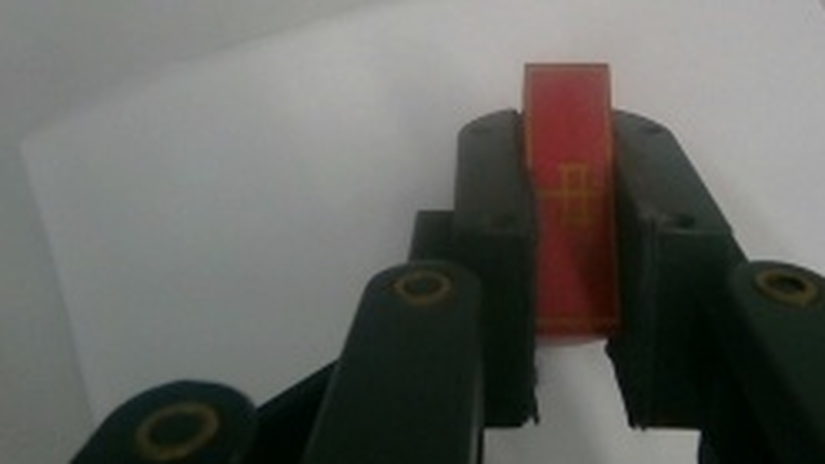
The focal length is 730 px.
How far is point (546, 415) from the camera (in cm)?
11.7
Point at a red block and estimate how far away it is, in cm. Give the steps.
Pixel: (566, 88)
Edge pixels: (566, 63), (575, 334)
Apparent span = √((575 - 566)² + (334 - 63)²) = 271 px
Actual span ≈ 3.5 cm
Distance from the camera = focal length · actual span / apparent span = 730 · 3.5 / 271 = 9.4 cm
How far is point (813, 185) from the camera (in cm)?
13.0
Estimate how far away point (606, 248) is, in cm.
8.8
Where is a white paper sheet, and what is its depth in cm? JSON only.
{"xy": [232, 188], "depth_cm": 12.6}
